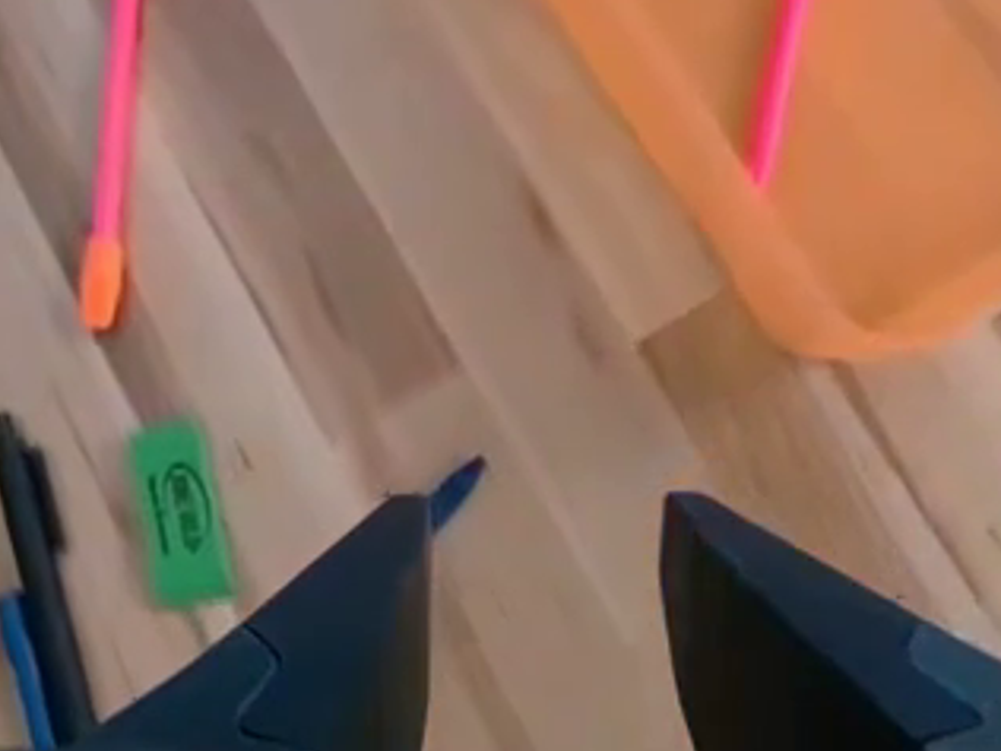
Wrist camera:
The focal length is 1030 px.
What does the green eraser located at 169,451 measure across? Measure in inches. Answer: Roughly 0.8 inches
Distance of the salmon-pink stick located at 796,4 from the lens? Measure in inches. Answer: Roughly 11.9 inches
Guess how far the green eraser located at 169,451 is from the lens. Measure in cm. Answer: Roughly 28.8 centimeters
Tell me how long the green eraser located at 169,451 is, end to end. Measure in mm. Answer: Roughly 50 millimeters
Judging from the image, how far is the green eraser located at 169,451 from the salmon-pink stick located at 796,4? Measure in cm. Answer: Roughly 22.3 centimeters
